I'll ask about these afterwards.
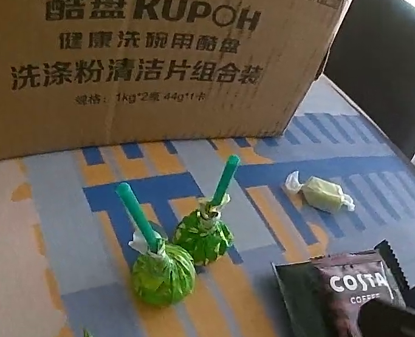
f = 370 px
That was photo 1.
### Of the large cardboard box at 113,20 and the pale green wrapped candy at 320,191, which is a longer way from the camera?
the pale green wrapped candy

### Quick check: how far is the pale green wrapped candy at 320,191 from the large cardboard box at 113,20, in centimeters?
14.9 centimetres

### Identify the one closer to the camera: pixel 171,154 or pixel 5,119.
pixel 5,119

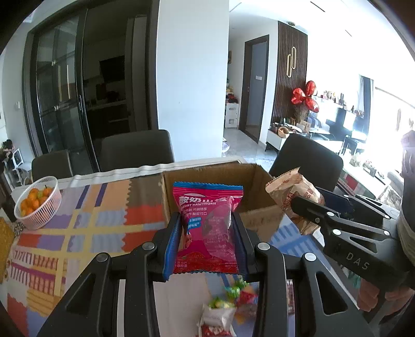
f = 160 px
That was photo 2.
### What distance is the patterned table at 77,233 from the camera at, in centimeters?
33.0 centimetres

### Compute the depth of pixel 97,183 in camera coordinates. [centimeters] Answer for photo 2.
53.7 centimetres

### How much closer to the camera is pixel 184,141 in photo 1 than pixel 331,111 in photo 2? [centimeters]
222.4 centimetres

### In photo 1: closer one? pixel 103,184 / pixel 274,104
pixel 103,184

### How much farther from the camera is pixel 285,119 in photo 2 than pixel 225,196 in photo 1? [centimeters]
217.7 centimetres

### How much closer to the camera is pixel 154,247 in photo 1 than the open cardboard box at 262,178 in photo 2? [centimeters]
24.7 centimetres

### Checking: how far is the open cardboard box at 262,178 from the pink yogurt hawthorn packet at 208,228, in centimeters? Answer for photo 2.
29.6 centimetres

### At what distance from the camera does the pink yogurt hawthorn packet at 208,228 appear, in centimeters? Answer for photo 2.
10.5 centimetres

